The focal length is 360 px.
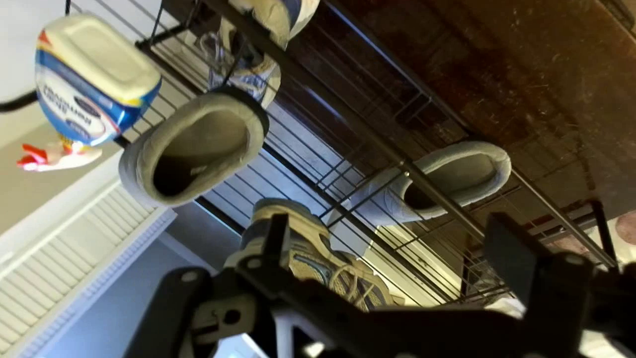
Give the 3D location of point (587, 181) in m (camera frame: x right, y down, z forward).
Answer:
(0.468, 0.000, 0.641)

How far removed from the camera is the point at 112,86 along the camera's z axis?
35.9 centimetres

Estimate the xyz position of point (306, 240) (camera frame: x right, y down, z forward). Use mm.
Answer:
(-17, 72, 445)

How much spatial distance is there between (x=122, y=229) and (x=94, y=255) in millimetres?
129

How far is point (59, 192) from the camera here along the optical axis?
945 mm

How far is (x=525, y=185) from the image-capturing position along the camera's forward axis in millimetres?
547

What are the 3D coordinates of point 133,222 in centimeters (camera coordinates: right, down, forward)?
(-67.7, 14.6, 132.1)

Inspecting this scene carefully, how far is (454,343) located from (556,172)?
2.270ft

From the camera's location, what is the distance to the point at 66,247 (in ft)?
3.70

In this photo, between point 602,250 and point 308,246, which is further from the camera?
point 602,250

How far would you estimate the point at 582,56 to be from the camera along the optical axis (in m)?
0.53

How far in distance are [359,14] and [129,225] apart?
1.11m

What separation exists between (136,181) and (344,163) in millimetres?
499

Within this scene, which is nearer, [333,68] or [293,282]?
[293,282]

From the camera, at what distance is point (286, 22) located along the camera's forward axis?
0.42 meters

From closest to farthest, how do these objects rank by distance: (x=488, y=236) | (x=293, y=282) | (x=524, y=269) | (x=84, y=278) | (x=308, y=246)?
(x=293, y=282) → (x=524, y=269) → (x=488, y=236) → (x=308, y=246) → (x=84, y=278)

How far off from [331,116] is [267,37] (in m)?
0.43

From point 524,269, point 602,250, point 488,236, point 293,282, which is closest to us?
point 293,282

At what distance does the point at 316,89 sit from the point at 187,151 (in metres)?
0.18

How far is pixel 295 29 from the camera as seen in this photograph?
45.5 cm

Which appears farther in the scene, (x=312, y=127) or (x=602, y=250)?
(x=312, y=127)

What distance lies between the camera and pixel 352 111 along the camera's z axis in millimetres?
357

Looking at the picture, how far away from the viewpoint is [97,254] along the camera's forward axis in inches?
46.71
